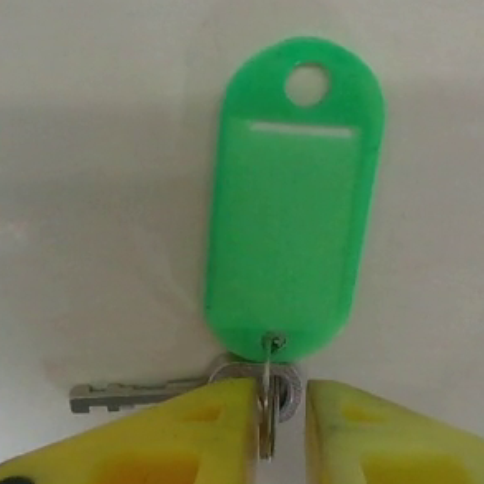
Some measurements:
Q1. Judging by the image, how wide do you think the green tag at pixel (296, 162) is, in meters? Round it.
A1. 0.02m

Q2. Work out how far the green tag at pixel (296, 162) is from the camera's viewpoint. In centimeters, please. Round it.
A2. 9cm

